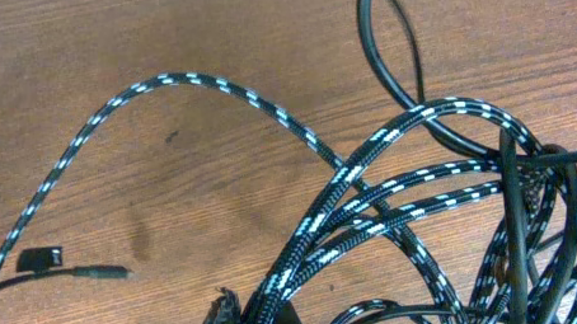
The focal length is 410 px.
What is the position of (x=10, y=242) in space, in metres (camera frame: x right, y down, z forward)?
(-0.195, 0.056, 0.274)

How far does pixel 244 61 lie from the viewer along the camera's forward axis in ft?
1.060

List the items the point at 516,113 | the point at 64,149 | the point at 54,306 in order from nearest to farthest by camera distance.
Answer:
the point at 54,306
the point at 64,149
the point at 516,113

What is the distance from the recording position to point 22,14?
32.6cm

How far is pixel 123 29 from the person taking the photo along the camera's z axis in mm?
326

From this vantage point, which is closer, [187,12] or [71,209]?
[71,209]

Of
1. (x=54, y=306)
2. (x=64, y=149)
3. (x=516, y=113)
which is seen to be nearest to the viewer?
(x=54, y=306)

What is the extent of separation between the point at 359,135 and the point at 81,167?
8.11 inches

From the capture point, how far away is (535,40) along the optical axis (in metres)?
0.340

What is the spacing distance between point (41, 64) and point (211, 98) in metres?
0.140

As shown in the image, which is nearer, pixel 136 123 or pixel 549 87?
pixel 136 123

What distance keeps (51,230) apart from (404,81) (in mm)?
283

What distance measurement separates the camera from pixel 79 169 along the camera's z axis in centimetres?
29.3

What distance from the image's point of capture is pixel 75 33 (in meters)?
0.323

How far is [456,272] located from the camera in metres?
0.288

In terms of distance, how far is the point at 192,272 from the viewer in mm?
278

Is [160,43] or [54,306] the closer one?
[54,306]

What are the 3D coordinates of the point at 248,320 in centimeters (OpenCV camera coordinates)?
(-0.8, 3.1, 7.9)

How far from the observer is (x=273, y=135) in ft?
1.010

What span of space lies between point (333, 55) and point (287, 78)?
41 millimetres

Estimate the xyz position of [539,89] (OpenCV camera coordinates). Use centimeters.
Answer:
(19.1, -5.5, 32.8)

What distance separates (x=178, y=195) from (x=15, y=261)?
122 millimetres

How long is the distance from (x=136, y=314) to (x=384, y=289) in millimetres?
169
